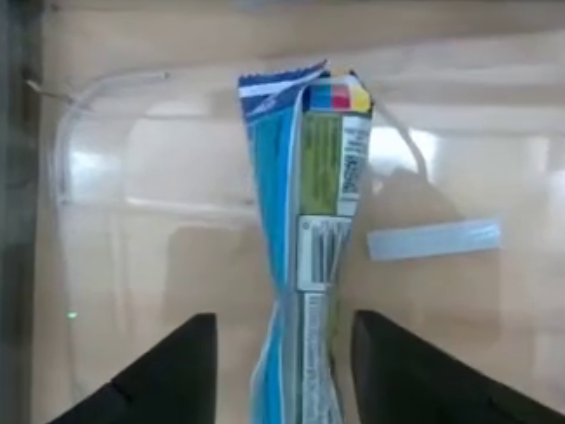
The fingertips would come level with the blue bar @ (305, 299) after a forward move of 33 mm.
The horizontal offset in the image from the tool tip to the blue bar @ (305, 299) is 7 mm to the right.
